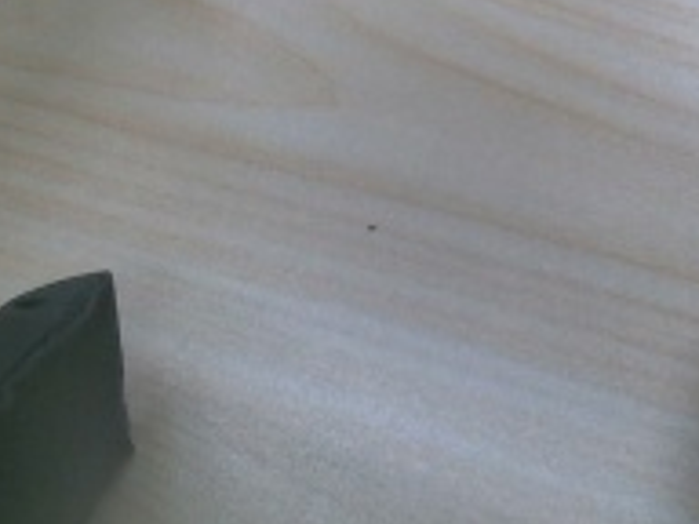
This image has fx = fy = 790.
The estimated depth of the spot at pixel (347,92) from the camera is 15 cm.
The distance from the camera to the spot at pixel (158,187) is 14 cm.
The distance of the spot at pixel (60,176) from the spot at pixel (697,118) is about 11 cm.
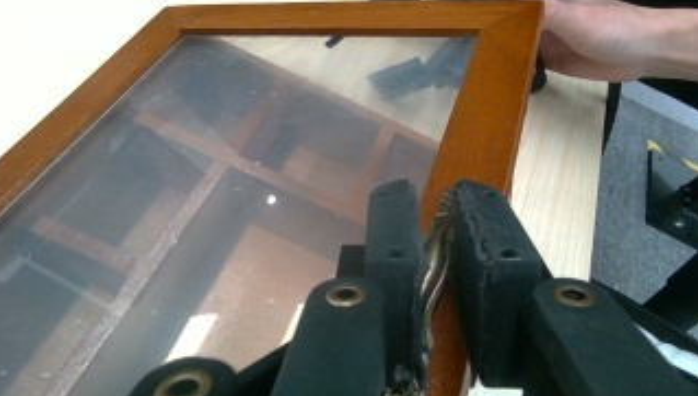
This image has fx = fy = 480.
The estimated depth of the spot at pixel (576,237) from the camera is 33 cm.
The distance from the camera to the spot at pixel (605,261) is 122 cm.
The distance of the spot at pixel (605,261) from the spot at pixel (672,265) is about 23 cm.
